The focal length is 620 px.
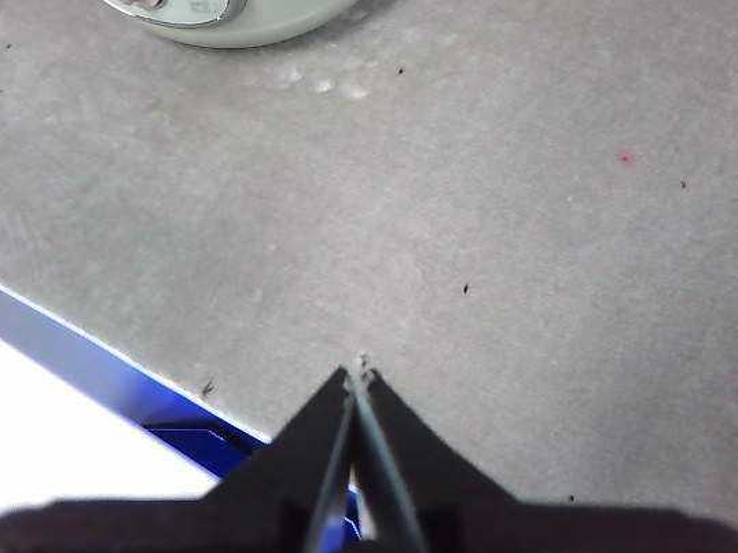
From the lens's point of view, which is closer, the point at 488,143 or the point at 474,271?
the point at 474,271

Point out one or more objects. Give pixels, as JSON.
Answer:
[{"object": "blue strip", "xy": [76, 345]}]

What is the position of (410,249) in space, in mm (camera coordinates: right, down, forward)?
(25, -16, 378)

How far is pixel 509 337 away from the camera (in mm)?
354

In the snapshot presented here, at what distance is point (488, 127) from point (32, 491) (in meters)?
0.347

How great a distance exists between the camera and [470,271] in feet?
1.213

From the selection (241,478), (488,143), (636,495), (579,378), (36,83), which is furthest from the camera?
(36,83)

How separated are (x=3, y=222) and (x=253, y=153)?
0.170 m

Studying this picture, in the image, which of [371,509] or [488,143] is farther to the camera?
[488,143]

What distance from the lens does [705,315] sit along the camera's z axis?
0.348 meters

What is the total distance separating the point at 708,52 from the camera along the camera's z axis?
1.341ft

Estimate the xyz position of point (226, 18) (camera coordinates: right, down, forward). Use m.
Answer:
(-0.089, -0.162, 0.384)

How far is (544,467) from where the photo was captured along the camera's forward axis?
328 mm

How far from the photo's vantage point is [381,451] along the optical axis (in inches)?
3.70

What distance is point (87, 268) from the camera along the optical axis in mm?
390

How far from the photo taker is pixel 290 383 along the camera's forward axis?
35.6 cm

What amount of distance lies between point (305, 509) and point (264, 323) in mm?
299

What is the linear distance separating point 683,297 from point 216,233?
0.280m
